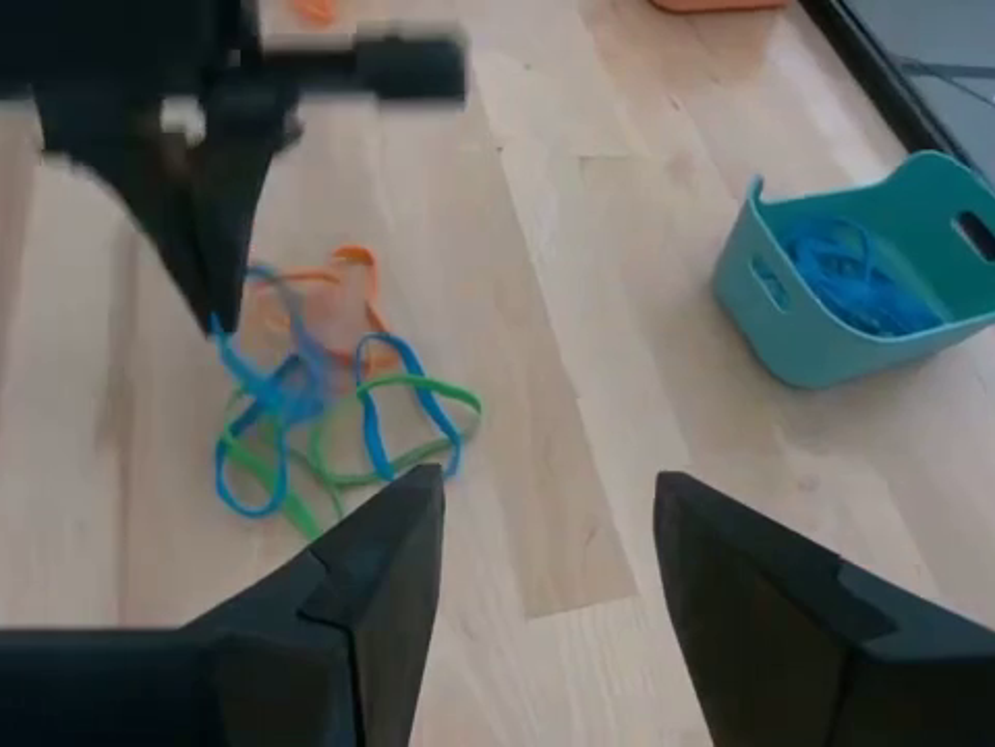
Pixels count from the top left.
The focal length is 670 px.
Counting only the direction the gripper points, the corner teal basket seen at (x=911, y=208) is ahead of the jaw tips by 30 cm.
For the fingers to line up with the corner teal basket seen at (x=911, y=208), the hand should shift 23 cm right.
